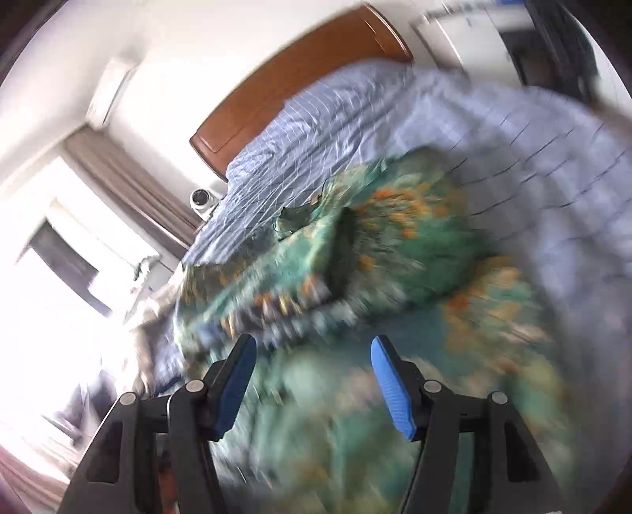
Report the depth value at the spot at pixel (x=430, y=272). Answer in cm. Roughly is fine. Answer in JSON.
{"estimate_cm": 19}

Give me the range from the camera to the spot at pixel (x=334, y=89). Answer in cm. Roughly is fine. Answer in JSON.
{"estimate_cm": 105}

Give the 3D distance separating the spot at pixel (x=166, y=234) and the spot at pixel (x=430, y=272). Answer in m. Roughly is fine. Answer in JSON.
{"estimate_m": 2.43}

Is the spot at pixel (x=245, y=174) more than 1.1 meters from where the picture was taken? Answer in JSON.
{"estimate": true}

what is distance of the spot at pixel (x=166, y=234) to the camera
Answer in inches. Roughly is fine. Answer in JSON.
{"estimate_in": 81}

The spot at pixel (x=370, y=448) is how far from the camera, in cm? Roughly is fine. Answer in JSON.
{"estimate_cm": 13}

